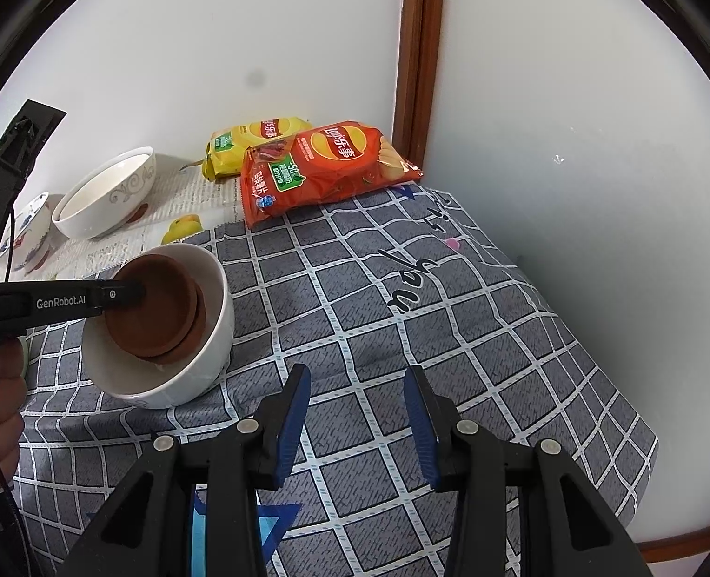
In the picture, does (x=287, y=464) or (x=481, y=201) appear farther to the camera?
(x=481, y=201)

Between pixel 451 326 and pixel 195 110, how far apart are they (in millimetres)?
500

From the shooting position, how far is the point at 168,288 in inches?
6.83

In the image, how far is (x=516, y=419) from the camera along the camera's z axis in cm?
15.7

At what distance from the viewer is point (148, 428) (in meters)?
0.143

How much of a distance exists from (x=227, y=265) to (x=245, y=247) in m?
0.031

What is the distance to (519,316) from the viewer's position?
213 millimetres

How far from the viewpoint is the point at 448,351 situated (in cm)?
19.7

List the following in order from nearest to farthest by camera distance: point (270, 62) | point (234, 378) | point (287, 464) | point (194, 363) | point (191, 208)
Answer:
point (287, 464) < point (194, 363) < point (234, 378) < point (191, 208) < point (270, 62)

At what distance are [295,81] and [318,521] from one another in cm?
56.5

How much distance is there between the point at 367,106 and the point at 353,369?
0.494 metres

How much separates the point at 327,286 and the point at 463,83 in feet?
1.298

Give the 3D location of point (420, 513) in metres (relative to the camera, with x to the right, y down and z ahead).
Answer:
(0.038, 0.130, 0.126)

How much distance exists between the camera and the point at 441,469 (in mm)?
63

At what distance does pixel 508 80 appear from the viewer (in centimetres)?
26.6

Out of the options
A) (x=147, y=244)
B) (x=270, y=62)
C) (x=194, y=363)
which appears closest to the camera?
(x=194, y=363)

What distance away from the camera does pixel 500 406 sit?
0.545ft

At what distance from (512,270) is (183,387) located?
32.1cm

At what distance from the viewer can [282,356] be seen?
17.8 cm

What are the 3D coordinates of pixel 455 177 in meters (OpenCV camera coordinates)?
(0.175, -0.195, 0.454)

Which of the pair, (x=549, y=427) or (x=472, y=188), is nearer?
(x=549, y=427)

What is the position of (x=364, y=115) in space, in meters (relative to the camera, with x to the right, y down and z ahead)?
(0.017, -0.336, 0.483)
